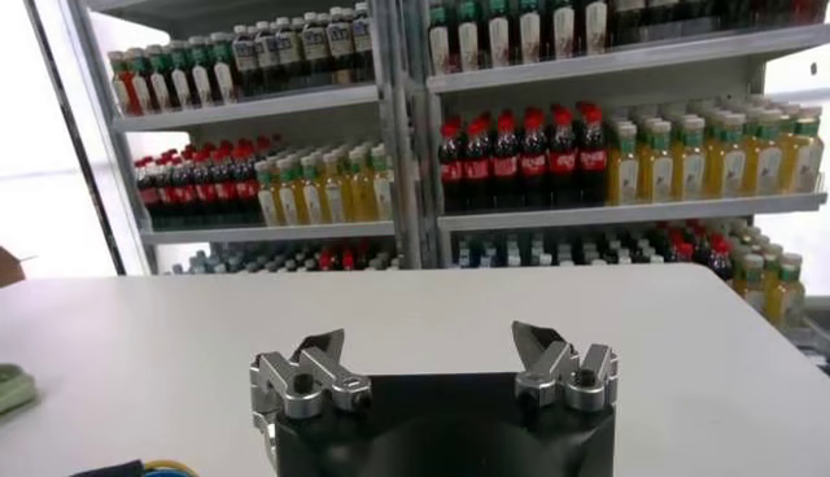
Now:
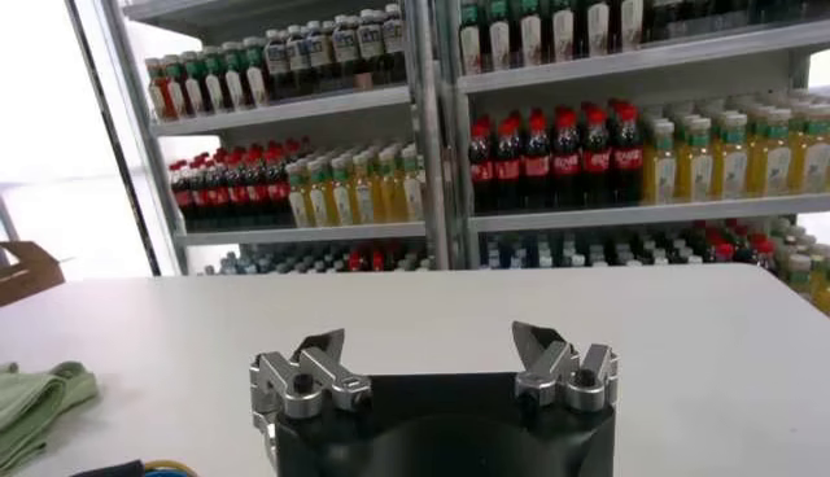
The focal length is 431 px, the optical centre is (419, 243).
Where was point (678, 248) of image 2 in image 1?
[642, 247]
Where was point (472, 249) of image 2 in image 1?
[444, 248]
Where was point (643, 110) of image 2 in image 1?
[609, 113]
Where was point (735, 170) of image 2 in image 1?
[694, 172]
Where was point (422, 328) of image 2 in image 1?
[377, 328]
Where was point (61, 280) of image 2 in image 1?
[22, 279]
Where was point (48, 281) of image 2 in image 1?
[9, 280]
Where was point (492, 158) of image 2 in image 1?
[461, 158]
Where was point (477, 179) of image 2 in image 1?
[447, 179]
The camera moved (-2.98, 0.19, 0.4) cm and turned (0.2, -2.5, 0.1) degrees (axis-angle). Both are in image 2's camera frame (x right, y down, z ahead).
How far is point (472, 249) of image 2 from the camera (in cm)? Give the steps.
Match in image 1: (444, 248)
Lens distortion: small
With the camera's turn undone = (444, 248) rotated by (-0.2, 2.5, -0.1) degrees = (463, 249)
Disparity in x = 463 - 472 = -9 px, too small to triangulate
Depth by eye: about 119.4 cm
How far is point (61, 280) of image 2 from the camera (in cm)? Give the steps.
Match in image 1: (22, 279)
Lens distortion: small
With the camera's turn undone = (22, 279) rotated by (-0.2, 2.5, -0.1) degrees = (55, 280)
Disparity in x = 55 - 61 = -6 px, too small to triangulate
Depth by eye: about 245.2 cm
